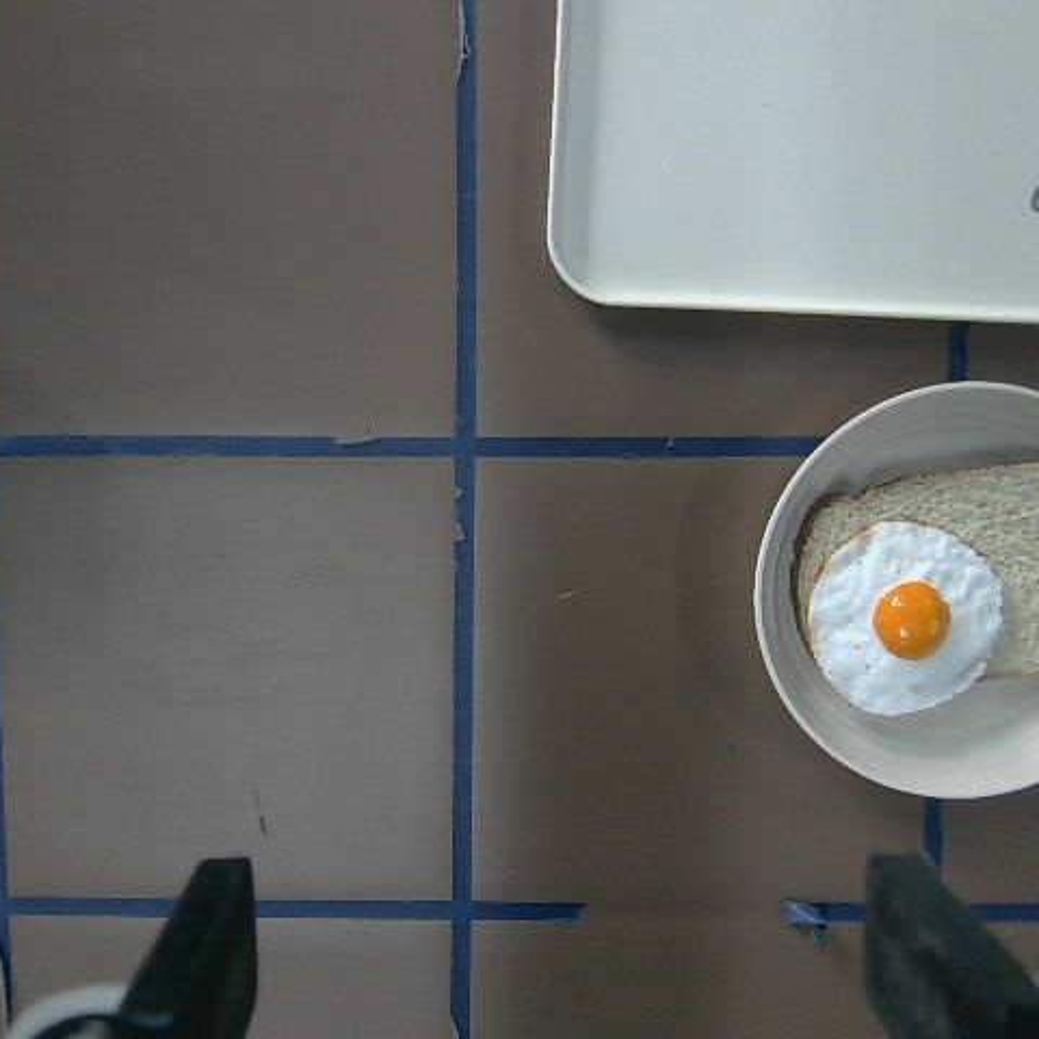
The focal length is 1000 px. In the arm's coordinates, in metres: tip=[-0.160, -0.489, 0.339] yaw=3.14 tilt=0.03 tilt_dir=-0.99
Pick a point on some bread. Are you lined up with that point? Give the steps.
Bread: pixel (1018, 514)
Spot straight below the gripper: (509, 581)
Offset right in the picture ≈ 0.242 m
Offset up in the picture ≈ 0.033 m
Picture right, in the arm's axes = (cos(yaw), sin(yaw)) = (cos(3.14), sin(3.14)) = (-1.000, 0.002)
Picture up, in the arm's axes = (-sin(yaw), cos(yaw)) = (-0.002, -1.000)
Move = offset right × picture right + offset up × picture up = 0.242 × (-1.000, 0.002) + 0.033 × (-0.002, -1.000) = (-0.242, -0.033) m
New position = tip + move = (-0.160, -0.489) + (-0.242, -0.033) = (-0.402, -0.522) m
Distance to move = √((-0.242)² + (-0.033)²) = 0.244 m
Lined up (within 0.02 m)? 0.244 ≥ 0.02, so no
